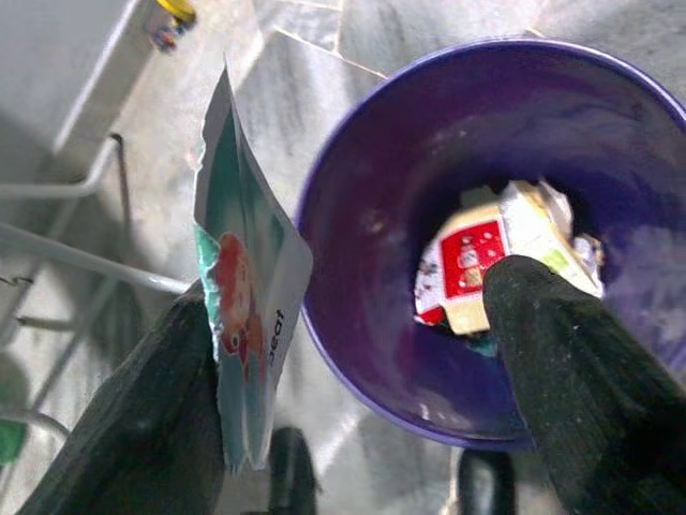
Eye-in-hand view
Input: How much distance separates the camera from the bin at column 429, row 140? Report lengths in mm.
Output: 414 mm
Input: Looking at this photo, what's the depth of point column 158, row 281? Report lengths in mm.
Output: 760 mm
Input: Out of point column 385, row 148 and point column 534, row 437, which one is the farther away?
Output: point column 385, row 148
